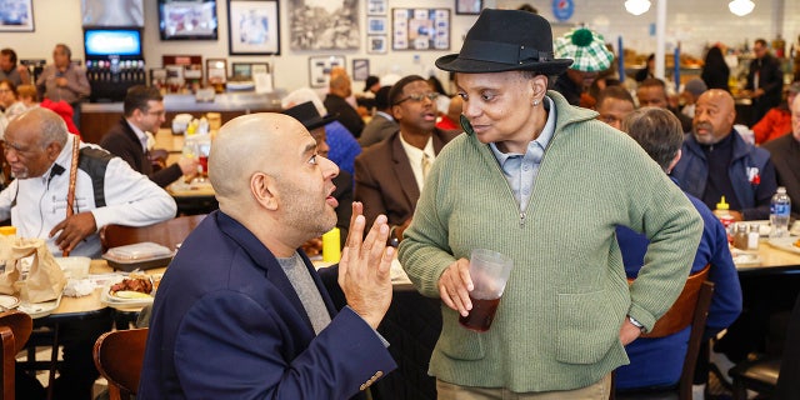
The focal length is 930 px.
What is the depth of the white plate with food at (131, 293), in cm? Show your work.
Edges: (102, 291), (156, 291)
Real size: about 20.4 cm
Size in the image = 156 - 102 = 54 px
Distance from the camera = focal length * real size / size in the image = 930 * 20.4 / 54 = 351.3 cm
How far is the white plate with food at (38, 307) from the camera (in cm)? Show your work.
Edges: (16, 309), (60, 303)
Real size: about 16.1 cm
Size in the image = sqrt((60 - 16)^2 + (309 - 303)^2) = 44 px
Distance from the camera = focal length * real size / size in the image = 930 * 16.1 / 44 = 340.3 cm
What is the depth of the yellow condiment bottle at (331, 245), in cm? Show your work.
Edges: (332, 228), (333, 263)
Real size: about 15.4 cm
Size in the image = sqrt((333 - 332)^2 + (263 - 228)^2) = 35 px
Distance from the camera = focal length * real size / size in the image = 930 * 15.4 / 35 = 409.2 cm
